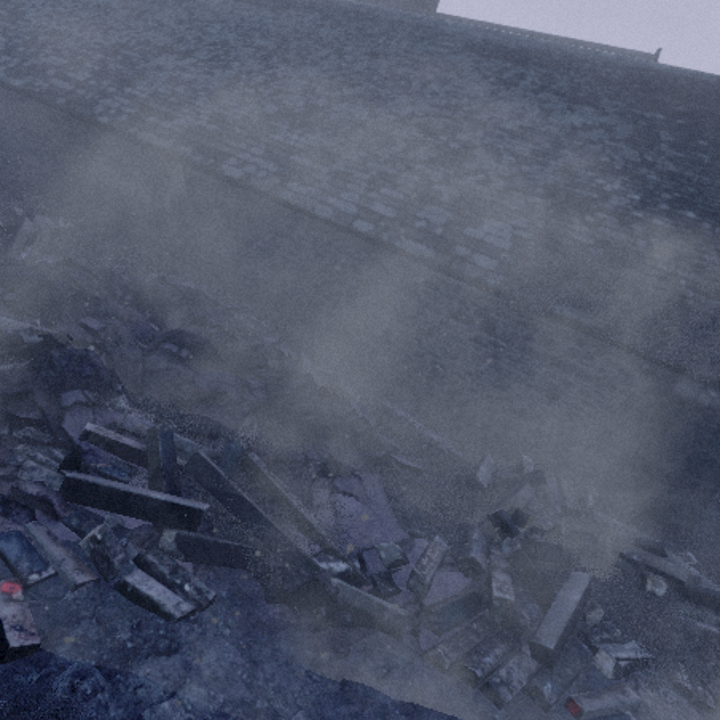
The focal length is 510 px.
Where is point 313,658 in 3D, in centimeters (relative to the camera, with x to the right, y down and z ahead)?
(-43, 259, 464)

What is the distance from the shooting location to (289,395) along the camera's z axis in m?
7.45

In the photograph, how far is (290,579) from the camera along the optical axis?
5.12m

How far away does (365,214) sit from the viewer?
10927 mm

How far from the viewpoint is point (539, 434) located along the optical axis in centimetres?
1011

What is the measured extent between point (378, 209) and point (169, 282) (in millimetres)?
4717

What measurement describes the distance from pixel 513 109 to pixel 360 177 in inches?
177

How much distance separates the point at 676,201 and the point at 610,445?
17.4 feet

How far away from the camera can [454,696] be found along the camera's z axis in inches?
192

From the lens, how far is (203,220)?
41.1ft

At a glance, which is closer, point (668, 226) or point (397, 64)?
point (668, 226)

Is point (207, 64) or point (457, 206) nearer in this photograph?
point (457, 206)

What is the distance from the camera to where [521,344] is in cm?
994

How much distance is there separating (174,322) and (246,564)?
16.7 ft

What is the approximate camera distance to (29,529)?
447 centimetres

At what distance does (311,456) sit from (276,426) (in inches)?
33.9

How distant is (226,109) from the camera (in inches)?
522

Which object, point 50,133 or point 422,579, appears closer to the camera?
point 422,579

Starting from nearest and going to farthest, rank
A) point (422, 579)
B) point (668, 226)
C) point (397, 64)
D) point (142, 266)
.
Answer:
point (422, 579) → point (668, 226) → point (142, 266) → point (397, 64)

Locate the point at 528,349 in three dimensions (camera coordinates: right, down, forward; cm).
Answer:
(312, -23, 990)

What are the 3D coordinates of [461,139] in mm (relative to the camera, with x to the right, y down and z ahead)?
(2399, -5347, 12151)

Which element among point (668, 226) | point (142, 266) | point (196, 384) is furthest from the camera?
point (142, 266)

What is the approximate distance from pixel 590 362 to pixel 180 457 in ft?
23.8
